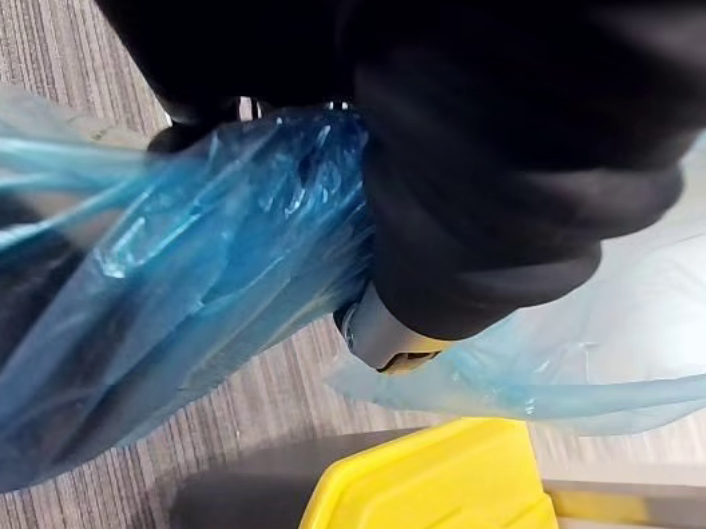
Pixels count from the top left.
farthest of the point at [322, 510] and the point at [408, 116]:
The point at [322, 510]
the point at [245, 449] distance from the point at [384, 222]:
67.0 cm
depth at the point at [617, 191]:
6.0 cm
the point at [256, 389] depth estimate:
68.6 cm
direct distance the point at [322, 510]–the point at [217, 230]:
25.0 cm
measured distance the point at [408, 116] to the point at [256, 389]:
68.9 cm
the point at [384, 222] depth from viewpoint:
8.1 cm
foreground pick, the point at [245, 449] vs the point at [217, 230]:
The point at [217, 230]
